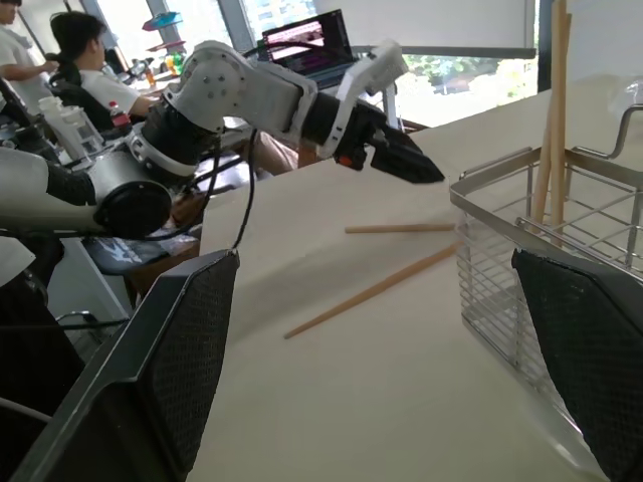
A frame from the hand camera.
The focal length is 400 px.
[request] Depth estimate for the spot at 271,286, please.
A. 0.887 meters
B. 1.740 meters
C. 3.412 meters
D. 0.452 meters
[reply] D
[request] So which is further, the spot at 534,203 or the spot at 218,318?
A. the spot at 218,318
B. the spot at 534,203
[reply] B
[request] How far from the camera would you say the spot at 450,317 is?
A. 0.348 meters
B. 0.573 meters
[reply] A
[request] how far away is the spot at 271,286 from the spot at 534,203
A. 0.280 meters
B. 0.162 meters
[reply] A
